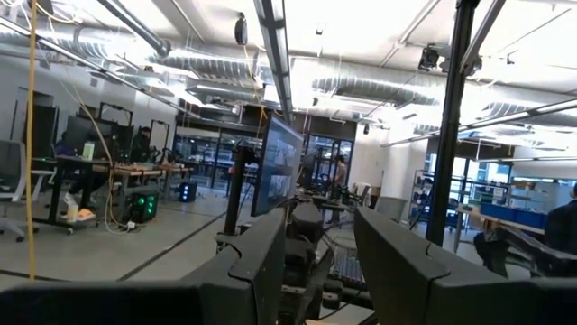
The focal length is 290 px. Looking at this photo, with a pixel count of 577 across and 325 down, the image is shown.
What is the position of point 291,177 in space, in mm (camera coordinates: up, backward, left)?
(-65, -1629, -4)

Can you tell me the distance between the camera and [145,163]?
5076 mm

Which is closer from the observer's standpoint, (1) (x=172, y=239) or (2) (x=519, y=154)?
(1) (x=172, y=239)

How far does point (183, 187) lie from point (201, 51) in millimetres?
2703

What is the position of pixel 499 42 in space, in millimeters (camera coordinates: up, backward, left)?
(1369, -3226, -2334)

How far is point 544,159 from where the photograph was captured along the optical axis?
189.19 inches

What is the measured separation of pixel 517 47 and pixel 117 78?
5585 millimetres

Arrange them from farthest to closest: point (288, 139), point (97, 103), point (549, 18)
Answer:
point (97, 103)
point (549, 18)
point (288, 139)

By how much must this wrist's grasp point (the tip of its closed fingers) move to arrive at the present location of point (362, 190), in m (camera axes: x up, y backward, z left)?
(-0.429, -5.259, -1.311)

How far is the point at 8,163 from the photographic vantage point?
304.1 cm

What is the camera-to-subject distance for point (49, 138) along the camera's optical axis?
3.64m

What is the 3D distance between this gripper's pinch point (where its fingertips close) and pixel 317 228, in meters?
0.48

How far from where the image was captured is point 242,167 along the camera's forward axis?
1299 mm

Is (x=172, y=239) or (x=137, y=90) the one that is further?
(x=137, y=90)

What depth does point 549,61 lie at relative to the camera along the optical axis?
3.41 meters

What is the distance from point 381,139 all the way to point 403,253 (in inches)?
222.26

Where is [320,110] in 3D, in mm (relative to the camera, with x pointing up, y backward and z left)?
(1012, -5393, -545)

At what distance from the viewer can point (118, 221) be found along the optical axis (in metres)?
4.17

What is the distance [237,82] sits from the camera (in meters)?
4.90

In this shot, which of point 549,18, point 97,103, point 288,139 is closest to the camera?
point 288,139

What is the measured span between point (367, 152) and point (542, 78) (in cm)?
265.5

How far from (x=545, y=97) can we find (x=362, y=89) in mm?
2485

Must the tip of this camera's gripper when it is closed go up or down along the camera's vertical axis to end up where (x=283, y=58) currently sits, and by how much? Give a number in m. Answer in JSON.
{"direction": "up", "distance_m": 1.045}

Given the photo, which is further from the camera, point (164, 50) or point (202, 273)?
point (164, 50)

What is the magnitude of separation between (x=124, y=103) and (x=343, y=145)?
13.179 feet

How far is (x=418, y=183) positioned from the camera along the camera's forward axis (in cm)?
525.7

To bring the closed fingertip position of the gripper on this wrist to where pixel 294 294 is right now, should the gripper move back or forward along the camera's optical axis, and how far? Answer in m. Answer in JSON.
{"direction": "forward", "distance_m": 0.402}
